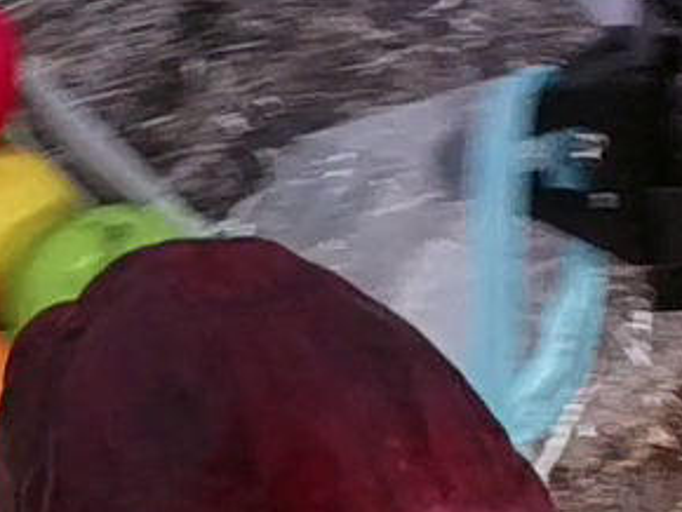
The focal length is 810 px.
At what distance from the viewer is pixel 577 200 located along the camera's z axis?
0.250 metres

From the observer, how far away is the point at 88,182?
0.335 m

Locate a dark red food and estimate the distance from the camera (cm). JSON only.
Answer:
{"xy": [266, 506], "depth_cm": 6.8}

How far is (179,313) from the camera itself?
0.277 feet

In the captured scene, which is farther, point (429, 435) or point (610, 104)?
point (610, 104)

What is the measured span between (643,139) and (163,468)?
0.189 metres

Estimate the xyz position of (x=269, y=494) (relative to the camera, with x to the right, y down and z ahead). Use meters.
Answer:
(-0.006, 0.021, 0.069)

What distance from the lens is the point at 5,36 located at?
11.42 inches

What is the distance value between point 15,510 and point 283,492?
1.11 inches

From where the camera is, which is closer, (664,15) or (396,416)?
(396,416)

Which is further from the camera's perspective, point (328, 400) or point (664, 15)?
point (664, 15)

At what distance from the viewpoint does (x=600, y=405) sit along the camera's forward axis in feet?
1.555

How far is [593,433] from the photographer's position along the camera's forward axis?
460mm

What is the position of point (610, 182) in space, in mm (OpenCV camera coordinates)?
(82, -21, 236)

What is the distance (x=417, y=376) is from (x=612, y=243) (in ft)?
0.600

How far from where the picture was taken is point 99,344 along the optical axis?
0.082m

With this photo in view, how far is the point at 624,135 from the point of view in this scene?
0.732 ft

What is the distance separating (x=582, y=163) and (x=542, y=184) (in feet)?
0.050
